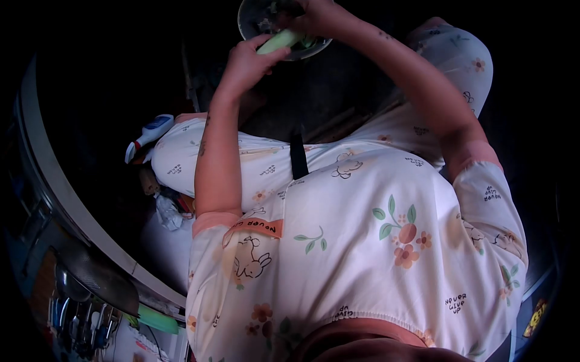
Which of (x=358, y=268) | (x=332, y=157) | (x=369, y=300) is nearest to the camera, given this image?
(x=369, y=300)

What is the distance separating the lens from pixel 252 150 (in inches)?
14.53

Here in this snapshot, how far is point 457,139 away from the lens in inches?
6.36

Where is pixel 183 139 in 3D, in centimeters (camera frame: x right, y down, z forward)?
(-19.5, -9.4, 31.0)

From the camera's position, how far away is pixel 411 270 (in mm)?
124

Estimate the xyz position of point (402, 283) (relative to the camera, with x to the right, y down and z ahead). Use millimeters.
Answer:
(102, 83, 124)

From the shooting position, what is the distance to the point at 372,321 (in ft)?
0.361

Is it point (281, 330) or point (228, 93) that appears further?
point (228, 93)

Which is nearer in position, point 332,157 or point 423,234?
point 423,234

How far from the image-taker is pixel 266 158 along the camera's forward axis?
37.1 cm

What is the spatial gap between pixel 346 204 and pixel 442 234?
111 mm

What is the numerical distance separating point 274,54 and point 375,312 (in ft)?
1.173

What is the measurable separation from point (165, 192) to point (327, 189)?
714 mm

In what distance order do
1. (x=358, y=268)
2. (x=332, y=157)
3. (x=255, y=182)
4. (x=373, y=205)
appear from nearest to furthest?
(x=358, y=268)
(x=373, y=205)
(x=332, y=157)
(x=255, y=182)

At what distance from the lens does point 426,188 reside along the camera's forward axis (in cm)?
14.1

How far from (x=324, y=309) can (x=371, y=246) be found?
2.93 inches

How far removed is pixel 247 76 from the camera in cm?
24.1

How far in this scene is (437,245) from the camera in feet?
0.366

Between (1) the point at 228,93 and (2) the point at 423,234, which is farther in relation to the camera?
(1) the point at 228,93

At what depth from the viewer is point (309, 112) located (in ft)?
2.294

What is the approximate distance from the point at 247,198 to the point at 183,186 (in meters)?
0.137

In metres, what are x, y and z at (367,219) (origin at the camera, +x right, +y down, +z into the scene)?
(0.082, 0.031, 0.173)

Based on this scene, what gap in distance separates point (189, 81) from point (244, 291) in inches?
25.07
